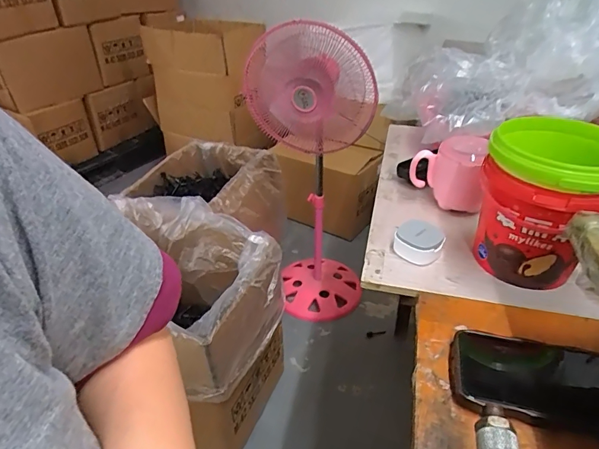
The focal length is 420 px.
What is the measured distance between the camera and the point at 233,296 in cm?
81.5

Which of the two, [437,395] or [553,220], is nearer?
[437,395]

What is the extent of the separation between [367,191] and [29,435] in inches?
59.94

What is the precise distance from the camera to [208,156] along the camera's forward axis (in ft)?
4.88

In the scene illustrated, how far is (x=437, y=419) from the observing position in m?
0.34

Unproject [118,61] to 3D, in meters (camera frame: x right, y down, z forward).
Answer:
(-0.943, -0.850, 2.200)

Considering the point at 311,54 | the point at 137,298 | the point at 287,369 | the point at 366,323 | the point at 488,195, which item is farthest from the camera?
the point at 366,323

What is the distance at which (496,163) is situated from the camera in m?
0.43

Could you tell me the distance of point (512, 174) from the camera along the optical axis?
41.7cm

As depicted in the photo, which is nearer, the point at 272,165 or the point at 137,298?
the point at 137,298

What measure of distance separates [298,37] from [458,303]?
2.569 feet

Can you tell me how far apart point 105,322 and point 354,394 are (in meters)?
1.05

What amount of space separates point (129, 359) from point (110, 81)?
90.39 inches

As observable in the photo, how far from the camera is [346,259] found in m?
1.78

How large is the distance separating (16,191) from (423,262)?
421 millimetres

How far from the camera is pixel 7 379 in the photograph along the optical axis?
0.16 m

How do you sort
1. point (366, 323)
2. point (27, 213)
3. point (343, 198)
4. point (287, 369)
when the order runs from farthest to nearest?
point (343, 198)
point (366, 323)
point (287, 369)
point (27, 213)

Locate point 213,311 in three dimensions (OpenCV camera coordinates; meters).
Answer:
(-0.159, 0.162, 0.784)

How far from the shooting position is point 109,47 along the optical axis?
84.77 inches

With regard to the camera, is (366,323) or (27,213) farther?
(366,323)

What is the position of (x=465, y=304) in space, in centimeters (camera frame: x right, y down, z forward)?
(17.7, 8.5, 45.0)

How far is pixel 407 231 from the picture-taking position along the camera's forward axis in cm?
52.2

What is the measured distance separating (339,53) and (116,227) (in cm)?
88.2
